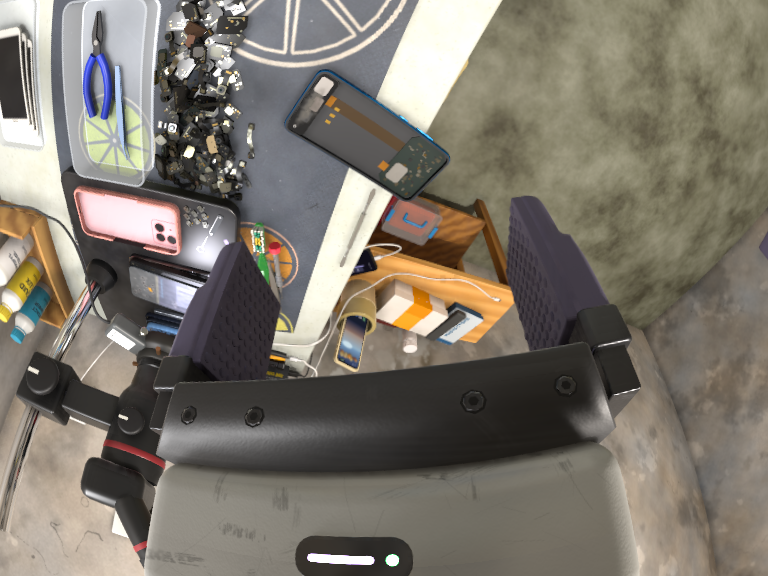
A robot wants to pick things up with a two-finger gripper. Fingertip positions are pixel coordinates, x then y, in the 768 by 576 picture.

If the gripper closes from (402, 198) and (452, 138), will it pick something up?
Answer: No

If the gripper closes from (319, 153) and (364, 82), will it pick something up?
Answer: Yes

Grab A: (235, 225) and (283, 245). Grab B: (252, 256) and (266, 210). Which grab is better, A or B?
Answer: B

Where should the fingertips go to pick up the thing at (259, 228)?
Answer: [[258, 214], [260, 255]]

